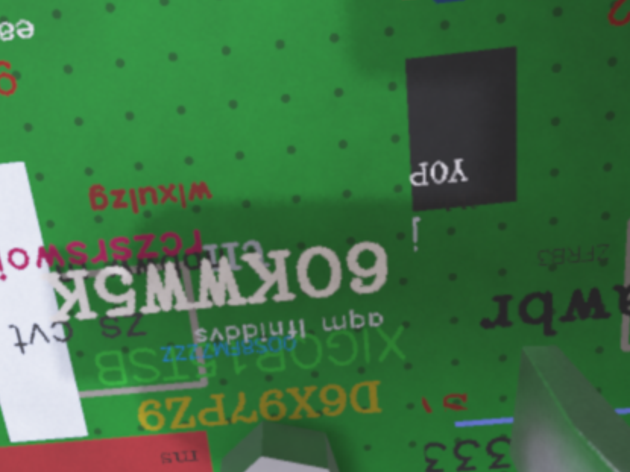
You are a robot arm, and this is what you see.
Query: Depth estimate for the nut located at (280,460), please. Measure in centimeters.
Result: 16.1 cm
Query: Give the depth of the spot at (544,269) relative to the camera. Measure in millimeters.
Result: 162 mm
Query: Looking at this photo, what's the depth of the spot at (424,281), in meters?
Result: 0.162 m
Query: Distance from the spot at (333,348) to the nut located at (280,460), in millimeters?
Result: 27 mm
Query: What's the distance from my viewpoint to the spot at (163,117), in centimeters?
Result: 14.7 cm
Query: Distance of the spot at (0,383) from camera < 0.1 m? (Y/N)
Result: N
